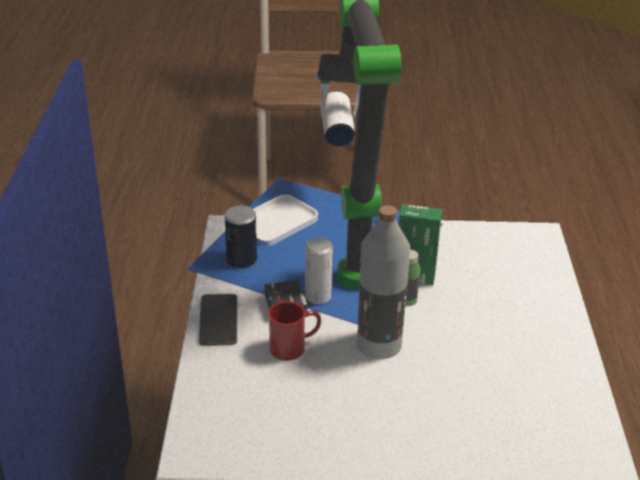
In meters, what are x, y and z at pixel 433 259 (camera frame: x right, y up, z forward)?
(0.232, -0.040, 2.039)

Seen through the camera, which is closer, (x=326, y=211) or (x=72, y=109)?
(x=72, y=109)

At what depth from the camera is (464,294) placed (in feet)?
6.76

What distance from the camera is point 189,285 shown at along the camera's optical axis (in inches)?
130.12

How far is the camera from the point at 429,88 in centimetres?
450.4

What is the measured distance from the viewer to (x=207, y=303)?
2.01 meters

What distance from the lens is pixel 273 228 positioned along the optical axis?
2.23 metres

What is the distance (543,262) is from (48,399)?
1062 millimetres

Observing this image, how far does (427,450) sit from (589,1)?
395.5cm

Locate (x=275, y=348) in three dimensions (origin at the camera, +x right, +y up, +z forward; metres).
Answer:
(-0.084, -0.204, 1.878)

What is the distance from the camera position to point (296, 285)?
2024mm

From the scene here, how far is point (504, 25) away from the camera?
5.09 meters

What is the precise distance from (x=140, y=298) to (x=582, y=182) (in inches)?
69.59

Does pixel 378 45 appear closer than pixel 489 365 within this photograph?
Yes

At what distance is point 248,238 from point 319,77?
37.7 cm

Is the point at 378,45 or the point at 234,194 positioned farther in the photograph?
the point at 234,194

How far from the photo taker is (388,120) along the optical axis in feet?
13.95

